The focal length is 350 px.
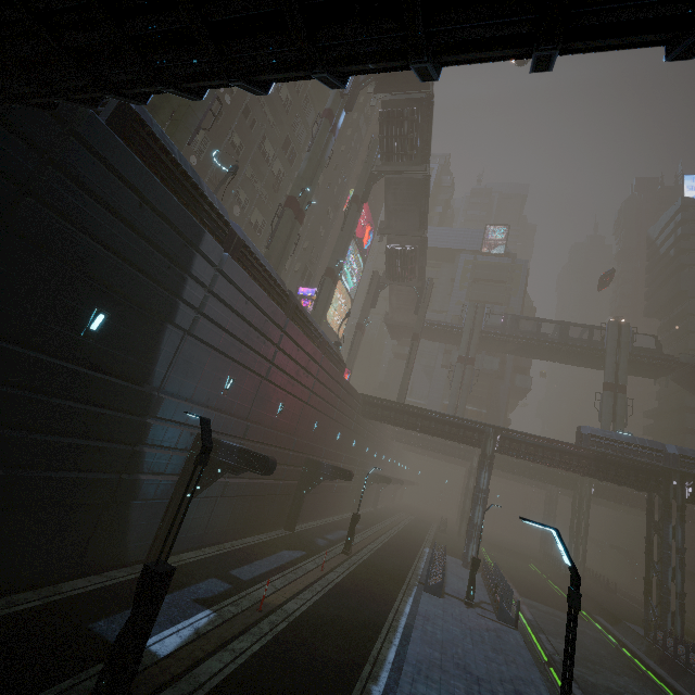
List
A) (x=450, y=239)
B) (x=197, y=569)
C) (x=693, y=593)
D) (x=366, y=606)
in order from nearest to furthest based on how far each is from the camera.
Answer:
(x=197, y=569), (x=366, y=606), (x=693, y=593), (x=450, y=239)

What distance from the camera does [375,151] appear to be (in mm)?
38656

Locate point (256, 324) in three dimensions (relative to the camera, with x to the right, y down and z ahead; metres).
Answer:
(-4.35, -1.12, 16.69)

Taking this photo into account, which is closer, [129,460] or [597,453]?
[129,460]

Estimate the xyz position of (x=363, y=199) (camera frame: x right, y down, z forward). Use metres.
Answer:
(1.68, -15.85, 37.16)

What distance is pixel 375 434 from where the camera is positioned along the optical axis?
44.3 metres

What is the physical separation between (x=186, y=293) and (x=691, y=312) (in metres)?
72.2

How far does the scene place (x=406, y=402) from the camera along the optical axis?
61375mm

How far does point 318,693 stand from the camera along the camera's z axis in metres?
8.91

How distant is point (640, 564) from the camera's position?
53.6m

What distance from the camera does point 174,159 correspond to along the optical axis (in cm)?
1168

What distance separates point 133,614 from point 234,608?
19.4 ft

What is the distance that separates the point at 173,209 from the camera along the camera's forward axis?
11.3 metres

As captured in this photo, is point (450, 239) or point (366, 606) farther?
point (450, 239)

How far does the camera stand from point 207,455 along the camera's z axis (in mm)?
8195

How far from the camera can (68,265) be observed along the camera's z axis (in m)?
9.02

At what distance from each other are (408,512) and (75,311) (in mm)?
61853

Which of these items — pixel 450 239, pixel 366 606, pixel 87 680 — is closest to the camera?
pixel 87 680

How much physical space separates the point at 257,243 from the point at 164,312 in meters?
23.5

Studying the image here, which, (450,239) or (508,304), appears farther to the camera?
(450,239)

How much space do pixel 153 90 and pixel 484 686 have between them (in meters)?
18.5

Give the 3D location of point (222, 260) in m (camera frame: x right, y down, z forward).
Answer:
(-5.03, -3.50, 13.93)

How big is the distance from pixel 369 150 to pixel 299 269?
15.1 metres
